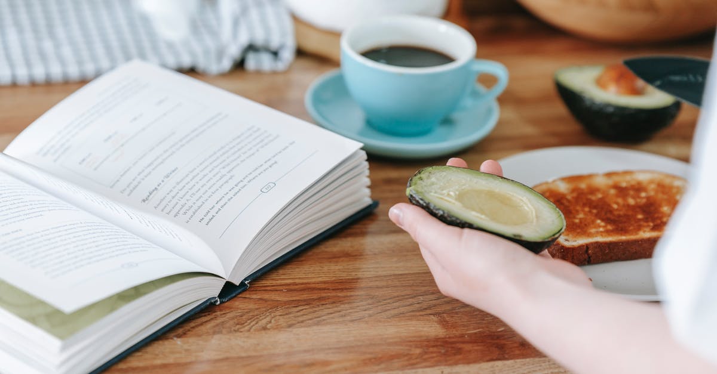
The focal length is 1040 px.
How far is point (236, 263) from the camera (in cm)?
62.2
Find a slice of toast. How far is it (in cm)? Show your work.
Pixel: (612, 213)
Opposite edges: (548, 248), (680, 196)
Apparent size = sqrt((680 - 548)^2 + (248 - 196)^2) = 142 px
Real size: about 9.6 cm
Depth = focal length * real size / apparent size = 1040 * 9.6 / 142 = 70.3 cm
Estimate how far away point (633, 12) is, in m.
0.930
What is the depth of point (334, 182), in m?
0.677
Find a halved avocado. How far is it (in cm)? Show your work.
Pixel: (487, 205)
Opposite edges: (408, 179), (563, 229)
Apparent size = sqrt((563 - 408)^2 + (229 - 179)^2) = 163 px
Real size: about 9.5 cm
Depth = focal length * real size / apparent size = 1040 * 9.5 / 163 = 60.6 cm
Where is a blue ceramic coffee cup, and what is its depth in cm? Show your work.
Pixel: (415, 85)
Opposite edges: (342, 67), (506, 82)
Apparent size = sqrt((506 - 342)^2 + (82 - 67)^2) = 165 px
Real size: about 12.5 cm
Depth = focal length * real size / apparent size = 1040 * 12.5 / 165 = 78.8 cm
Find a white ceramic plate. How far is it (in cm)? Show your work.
Pixel: (588, 164)
Opposite edges: (561, 147), (659, 299)
Apparent size = sqrt((659 - 561)^2 + (299 - 147)^2) = 181 px
Real size: about 13.2 cm
Depth = focal length * real size / apparent size = 1040 * 13.2 / 181 = 75.8 cm
